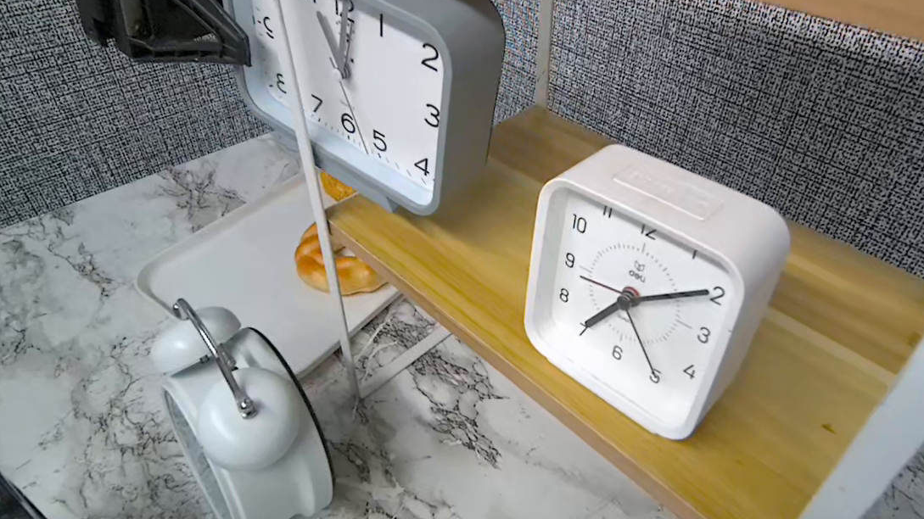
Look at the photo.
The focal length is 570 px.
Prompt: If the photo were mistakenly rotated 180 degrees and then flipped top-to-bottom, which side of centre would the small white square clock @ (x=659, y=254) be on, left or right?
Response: left

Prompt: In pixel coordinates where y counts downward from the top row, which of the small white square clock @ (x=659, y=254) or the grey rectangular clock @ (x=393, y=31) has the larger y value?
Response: the small white square clock

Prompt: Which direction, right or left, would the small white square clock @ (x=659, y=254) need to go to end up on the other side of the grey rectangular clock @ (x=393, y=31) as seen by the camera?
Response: left

